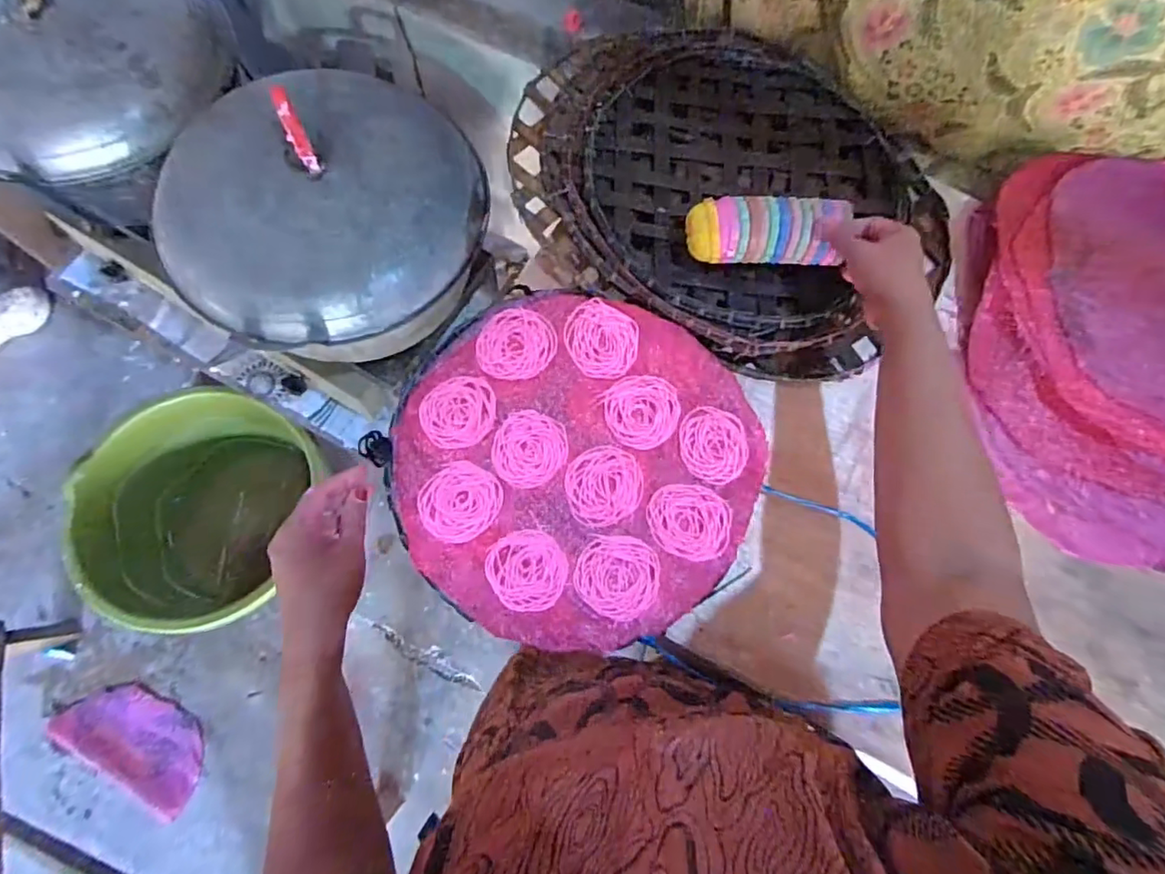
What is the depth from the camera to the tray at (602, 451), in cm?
57.5
